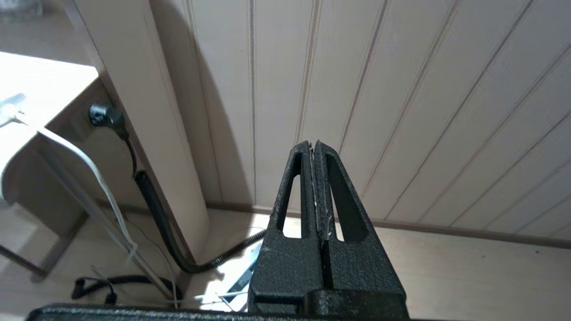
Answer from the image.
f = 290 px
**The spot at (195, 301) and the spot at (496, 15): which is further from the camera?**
The spot at (195, 301)

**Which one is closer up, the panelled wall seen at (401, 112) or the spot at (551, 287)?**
The panelled wall seen at (401, 112)

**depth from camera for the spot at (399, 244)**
Roughly 1050 millimeters

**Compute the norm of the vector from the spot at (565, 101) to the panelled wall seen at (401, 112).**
Roughly 334 millimeters

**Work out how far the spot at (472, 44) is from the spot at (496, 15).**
Roughly 57 millimeters

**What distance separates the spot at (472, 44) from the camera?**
Roughly 532 millimeters

